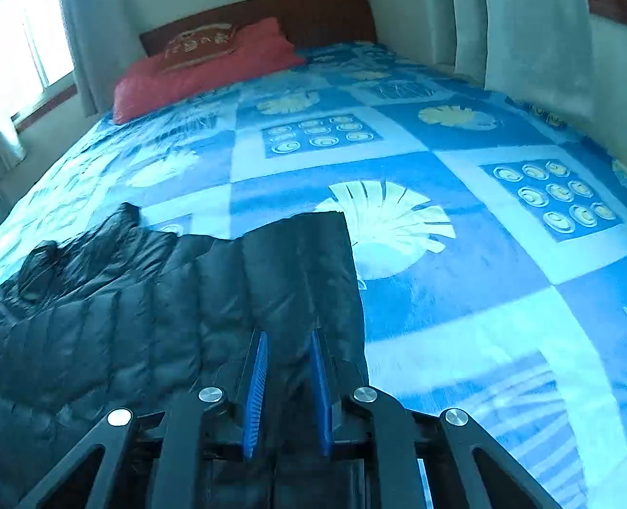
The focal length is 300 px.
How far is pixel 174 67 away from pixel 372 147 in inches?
40.54

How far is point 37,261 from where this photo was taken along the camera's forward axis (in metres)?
0.249

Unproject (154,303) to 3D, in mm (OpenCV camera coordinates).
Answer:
(-115, 35, 191)

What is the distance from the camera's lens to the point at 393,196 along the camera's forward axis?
28.1 centimetres

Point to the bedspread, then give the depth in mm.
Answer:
(456,253), 218 mm

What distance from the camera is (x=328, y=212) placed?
20.9 cm

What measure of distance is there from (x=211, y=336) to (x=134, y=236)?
167 mm

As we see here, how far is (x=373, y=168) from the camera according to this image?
32.3 centimetres

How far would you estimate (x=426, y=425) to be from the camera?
0.222ft

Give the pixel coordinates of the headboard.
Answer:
(260, 11)

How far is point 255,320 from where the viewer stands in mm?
166

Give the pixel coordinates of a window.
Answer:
(13, 31)

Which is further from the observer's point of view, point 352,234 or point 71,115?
point 71,115

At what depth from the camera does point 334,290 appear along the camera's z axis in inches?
6.56

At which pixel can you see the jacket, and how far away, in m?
[119,321], 0.184 m

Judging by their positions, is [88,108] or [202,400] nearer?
[202,400]

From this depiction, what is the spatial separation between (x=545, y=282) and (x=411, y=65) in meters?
0.913

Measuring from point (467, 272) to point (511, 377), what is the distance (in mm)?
86

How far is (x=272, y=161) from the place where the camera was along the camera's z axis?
369 millimetres

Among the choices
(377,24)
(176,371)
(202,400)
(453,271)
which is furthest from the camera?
(377,24)

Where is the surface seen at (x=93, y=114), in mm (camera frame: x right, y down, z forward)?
(-1182, -796, 1159)

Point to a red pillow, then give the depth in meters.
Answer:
[202,69], 0.917 meters
